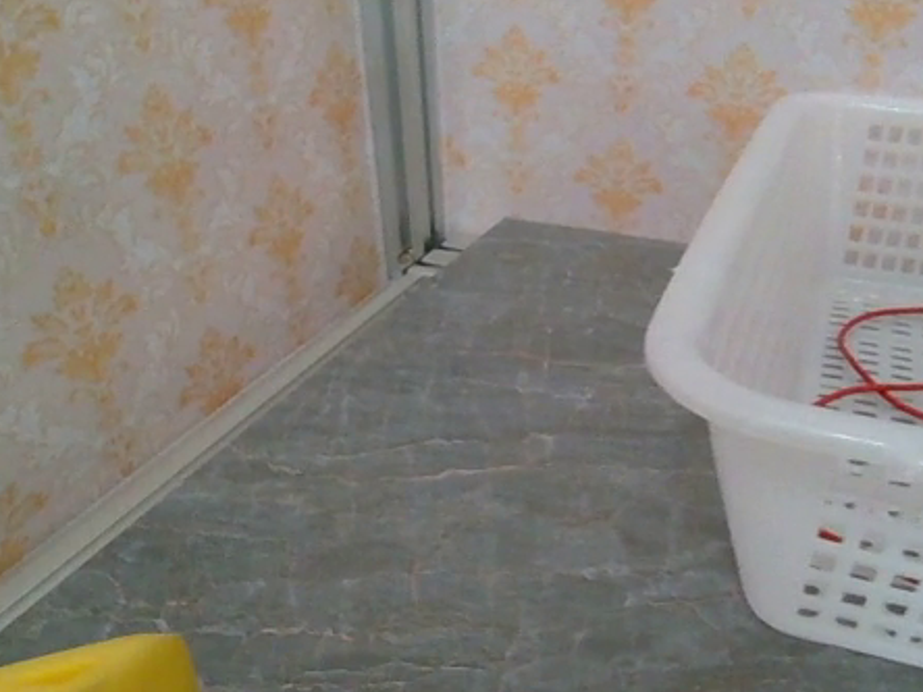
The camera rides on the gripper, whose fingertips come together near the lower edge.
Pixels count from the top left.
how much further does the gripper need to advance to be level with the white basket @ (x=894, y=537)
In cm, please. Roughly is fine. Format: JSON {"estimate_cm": 9}
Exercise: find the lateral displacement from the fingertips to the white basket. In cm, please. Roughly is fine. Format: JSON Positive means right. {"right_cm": 7}
